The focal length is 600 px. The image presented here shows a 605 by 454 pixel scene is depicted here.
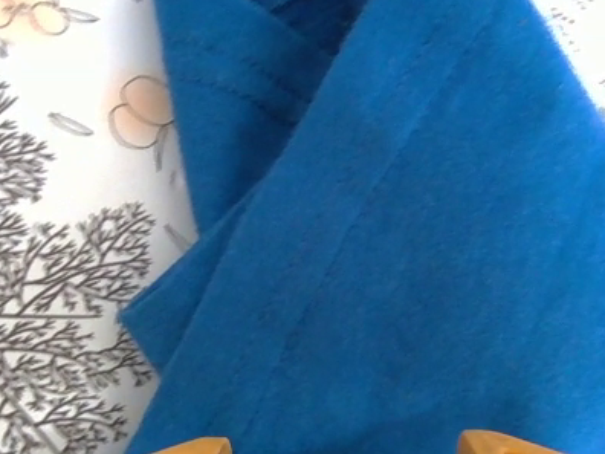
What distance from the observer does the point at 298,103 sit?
0.12m

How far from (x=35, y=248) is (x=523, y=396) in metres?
0.09

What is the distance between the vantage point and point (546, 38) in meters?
0.10

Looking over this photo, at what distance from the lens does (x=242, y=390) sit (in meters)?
0.10

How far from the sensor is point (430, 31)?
0.327 ft

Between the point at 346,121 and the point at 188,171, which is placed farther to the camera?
the point at 188,171

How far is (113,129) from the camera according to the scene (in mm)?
118

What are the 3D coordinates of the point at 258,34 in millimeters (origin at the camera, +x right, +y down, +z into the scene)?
(-8, -37, 118)

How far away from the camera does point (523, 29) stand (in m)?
0.10

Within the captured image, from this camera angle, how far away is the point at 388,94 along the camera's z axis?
10.0 centimetres

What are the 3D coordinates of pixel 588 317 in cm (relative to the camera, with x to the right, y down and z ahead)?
(5.2, 1.6, 10.6)

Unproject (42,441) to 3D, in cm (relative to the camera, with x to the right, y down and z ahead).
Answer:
(-4.7, 3.9, 10.9)

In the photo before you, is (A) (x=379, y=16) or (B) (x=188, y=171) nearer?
(A) (x=379, y=16)

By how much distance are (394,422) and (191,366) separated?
0.04 meters

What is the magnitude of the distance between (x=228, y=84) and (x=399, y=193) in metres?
0.04

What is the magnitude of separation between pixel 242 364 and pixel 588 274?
0.210 ft

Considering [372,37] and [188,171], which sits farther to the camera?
[188,171]

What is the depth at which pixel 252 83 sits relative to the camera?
4.67 inches

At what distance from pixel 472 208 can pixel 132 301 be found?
6.6 cm

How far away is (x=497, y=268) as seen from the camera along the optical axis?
0.339 ft

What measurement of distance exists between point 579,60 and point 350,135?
0.13 metres
